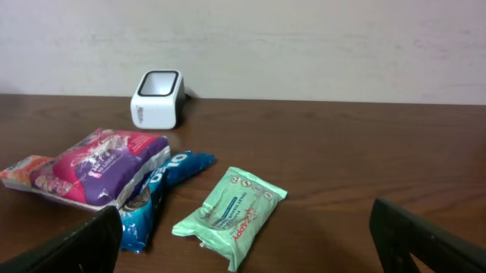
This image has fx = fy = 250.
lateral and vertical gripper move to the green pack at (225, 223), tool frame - 0.7 in to the left and 4.7 in down
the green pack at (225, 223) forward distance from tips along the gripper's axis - 4.9 in
